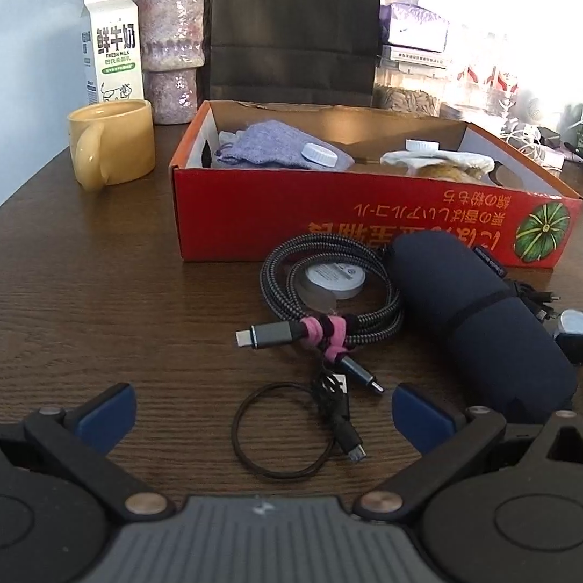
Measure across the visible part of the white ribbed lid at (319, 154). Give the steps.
True size ≈ 2.9 cm
Opposite edges: (303, 148), (336, 162)
Apparent size = sqrt((336 - 303)^2 + (162 - 148)^2) = 36 px
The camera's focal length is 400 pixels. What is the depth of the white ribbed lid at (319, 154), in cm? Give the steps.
Depth = focal length * true size / apparent size = 400 * 2.9 / 36 = 32.2 cm
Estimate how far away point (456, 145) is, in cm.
44.6
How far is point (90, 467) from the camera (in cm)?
6.7
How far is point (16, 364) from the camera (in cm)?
19.8
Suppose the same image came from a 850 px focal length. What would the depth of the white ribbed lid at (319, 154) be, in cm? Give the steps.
Depth = focal length * true size / apparent size = 850 * 2.9 / 36 = 68.5 cm
